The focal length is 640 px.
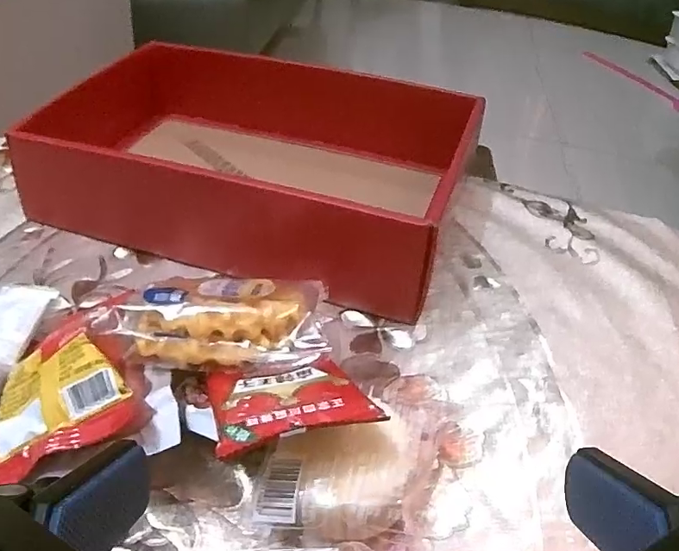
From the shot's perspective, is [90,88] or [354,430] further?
[90,88]

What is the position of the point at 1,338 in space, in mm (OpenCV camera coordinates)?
(-172, 30, 295)

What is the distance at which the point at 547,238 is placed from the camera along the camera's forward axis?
1.426 ft

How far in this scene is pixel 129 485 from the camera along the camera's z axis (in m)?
0.11

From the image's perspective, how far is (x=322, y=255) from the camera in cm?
34.4

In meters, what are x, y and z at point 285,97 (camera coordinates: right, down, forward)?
(-0.043, -0.140, 0.490)

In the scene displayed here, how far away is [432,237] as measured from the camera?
319mm

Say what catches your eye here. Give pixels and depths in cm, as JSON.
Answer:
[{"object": "red sachet", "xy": [291, 407], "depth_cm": 23.4}, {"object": "waffle packet", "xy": [213, 320], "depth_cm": 26.9}, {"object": "round pale cake packet", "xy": [338, 472], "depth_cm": 23.8}]

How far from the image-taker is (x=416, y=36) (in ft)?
5.01

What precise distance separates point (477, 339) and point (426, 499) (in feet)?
0.36

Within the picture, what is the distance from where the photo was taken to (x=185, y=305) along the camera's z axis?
0.27 m

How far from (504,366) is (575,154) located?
0.88 m

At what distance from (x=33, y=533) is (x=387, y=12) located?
1.77 metres

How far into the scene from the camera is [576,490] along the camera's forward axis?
4.49 inches

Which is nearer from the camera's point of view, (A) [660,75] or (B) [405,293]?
(B) [405,293]

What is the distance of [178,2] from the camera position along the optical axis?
2.963 feet

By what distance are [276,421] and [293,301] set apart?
2.90 inches

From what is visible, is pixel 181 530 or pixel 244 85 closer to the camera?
pixel 181 530
